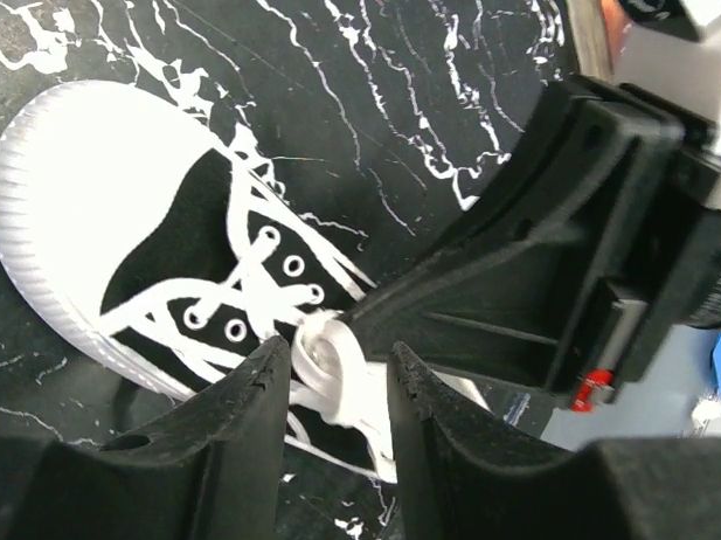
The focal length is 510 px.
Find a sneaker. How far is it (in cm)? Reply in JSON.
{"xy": [168, 265], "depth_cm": 18.0}
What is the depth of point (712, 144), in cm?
13.8
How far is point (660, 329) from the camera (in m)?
0.157
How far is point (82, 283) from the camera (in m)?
0.164
